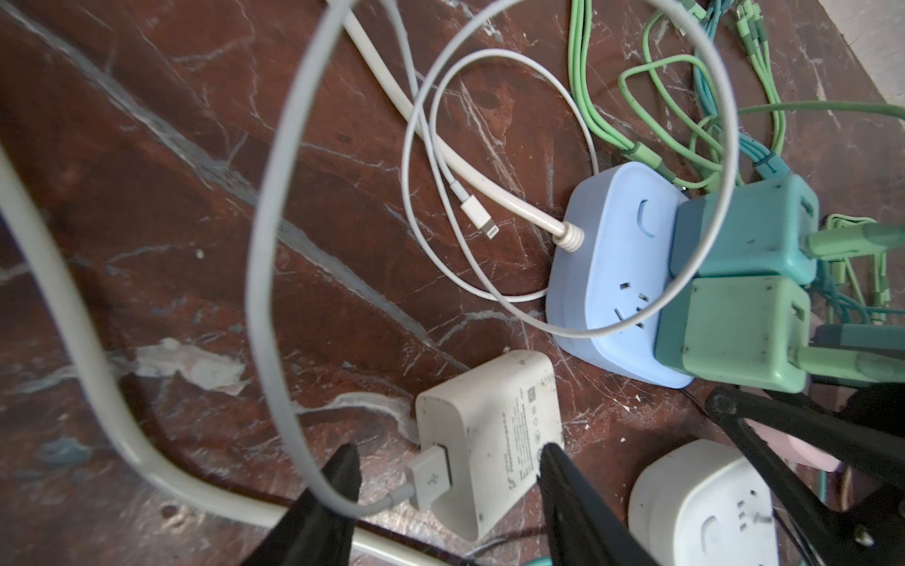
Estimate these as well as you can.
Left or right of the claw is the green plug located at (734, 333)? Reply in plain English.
Horizontally, the green plug located at (734, 333) is offset from the gripper to the right.
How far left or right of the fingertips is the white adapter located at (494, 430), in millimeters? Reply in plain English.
The left/right displacement of the white adapter located at (494, 430) relative to the tool tip is 16 millimeters to the right.
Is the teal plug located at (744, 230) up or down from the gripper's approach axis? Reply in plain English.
For pointing at the teal plug located at (744, 230), the required vertical shift in the end effector's frame is up.
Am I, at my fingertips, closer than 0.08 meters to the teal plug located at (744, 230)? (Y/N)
N
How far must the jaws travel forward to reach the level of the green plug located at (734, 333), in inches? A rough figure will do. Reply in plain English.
The remaining forward travel before the fingers are even with the green plug located at (734, 333) is 2 inches.
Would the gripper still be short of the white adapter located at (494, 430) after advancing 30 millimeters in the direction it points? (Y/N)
N
